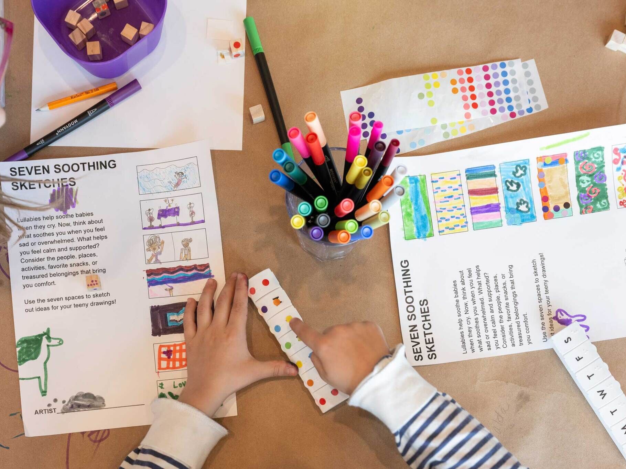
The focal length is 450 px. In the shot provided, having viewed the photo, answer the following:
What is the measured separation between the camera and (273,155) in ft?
1.39

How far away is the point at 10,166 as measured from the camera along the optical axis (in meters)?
0.62

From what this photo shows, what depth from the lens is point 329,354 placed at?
21.5 inches

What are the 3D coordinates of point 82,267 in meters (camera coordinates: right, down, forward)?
(-0.31, 0.04, 0.61)

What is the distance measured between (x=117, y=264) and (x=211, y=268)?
0.13 metres

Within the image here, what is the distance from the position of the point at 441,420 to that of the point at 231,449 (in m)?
0.27

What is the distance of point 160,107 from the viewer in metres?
0.63

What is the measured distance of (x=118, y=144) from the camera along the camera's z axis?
63cm

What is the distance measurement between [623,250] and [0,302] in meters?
0.85

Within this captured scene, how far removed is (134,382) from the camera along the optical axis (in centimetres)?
59

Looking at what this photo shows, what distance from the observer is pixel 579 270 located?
619 mm

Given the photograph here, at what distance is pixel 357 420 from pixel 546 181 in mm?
415

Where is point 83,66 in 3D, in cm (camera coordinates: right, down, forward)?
(-31, -23, 62)

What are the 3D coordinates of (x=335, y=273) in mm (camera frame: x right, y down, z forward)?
(30, 53, 616)

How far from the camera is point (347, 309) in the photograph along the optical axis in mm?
610

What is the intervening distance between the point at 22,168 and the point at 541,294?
73 cm

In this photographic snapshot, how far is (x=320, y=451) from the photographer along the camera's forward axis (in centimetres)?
58

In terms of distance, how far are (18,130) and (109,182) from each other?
0.49 feet
